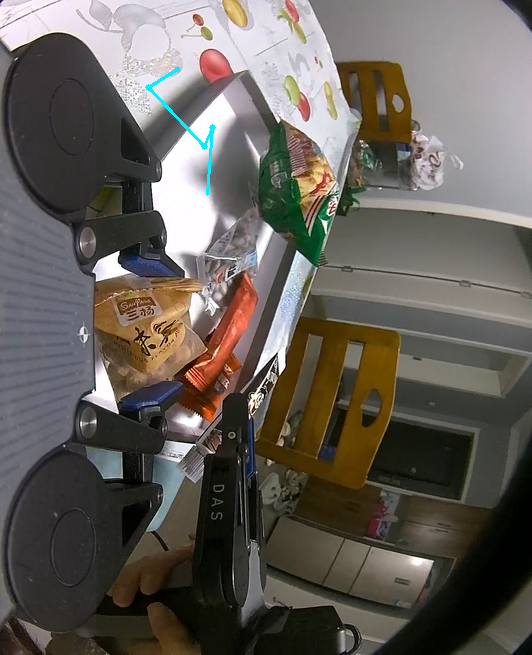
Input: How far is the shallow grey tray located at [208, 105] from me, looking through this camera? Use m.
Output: Roughly 0.177 m from the viewpoint.
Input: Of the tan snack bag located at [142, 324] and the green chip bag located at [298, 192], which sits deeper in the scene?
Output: Probably the green chip bag.
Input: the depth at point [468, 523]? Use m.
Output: About 2.268 m from the camera.
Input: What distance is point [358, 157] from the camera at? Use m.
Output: It's 1.200 m away.
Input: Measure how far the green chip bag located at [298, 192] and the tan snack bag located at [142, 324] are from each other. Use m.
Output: Around 0.172 m.
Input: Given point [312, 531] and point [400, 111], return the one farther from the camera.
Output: The more distant is point [312, 531].
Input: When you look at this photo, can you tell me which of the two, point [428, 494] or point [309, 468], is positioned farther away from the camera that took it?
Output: It would be point [428, 494].
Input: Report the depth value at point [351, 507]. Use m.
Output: Looks like 3.009 m.
